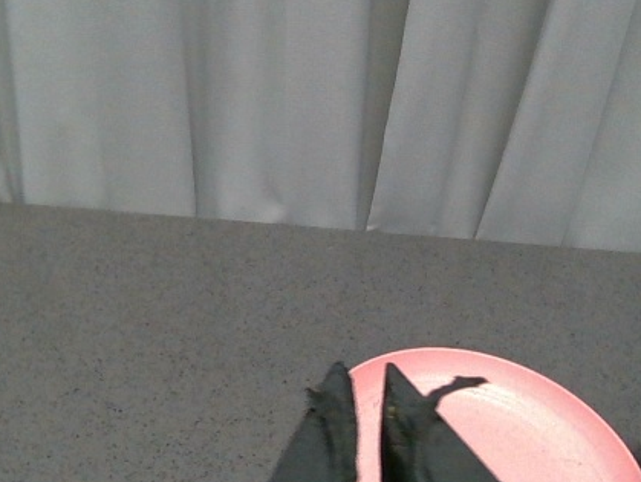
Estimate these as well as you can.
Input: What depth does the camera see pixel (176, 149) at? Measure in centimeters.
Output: roughly 67.8 centimeters
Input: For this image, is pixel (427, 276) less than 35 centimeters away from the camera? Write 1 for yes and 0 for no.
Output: 0
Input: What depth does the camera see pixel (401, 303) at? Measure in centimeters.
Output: roughly 60.4 centimeters
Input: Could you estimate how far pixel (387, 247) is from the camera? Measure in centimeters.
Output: roughly 69.8 centimeters
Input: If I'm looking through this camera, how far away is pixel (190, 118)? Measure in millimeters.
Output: roughly 668 millimeters
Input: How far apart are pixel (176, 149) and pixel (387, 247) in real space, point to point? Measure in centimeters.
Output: roughly 26.1 centimeters
